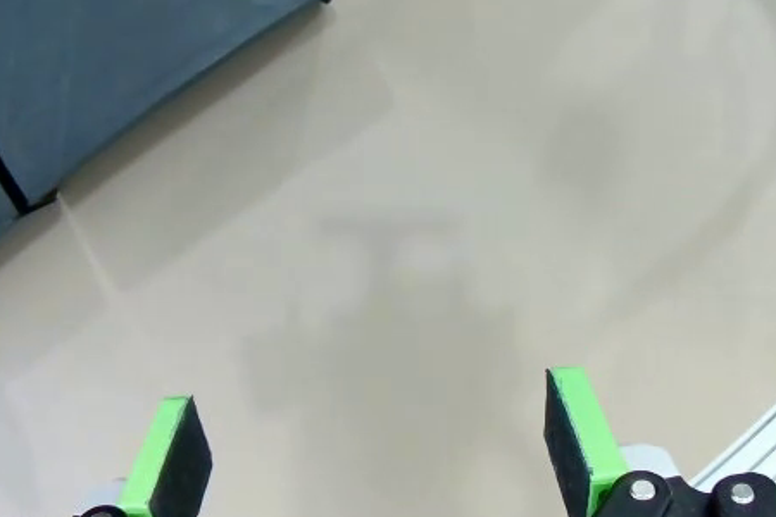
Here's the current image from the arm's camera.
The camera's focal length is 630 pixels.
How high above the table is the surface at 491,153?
0.0 centimetres.
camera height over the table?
38.2 centimetres.
